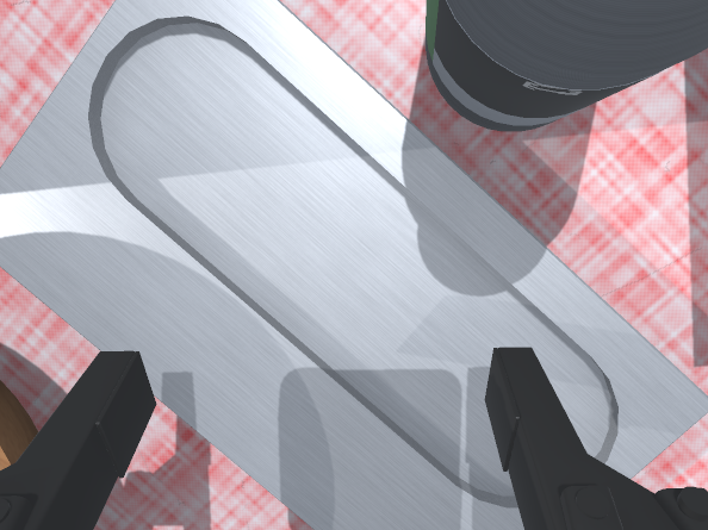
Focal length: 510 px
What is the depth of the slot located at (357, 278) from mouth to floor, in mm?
5 mm.
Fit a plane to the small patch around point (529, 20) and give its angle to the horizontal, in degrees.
65°.
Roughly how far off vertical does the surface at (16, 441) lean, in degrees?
23°.
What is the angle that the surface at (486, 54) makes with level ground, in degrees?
89°.
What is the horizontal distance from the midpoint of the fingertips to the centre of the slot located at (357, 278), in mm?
18 mm.
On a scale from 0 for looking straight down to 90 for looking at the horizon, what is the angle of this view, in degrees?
12°.
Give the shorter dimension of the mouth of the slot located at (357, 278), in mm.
49 mm.
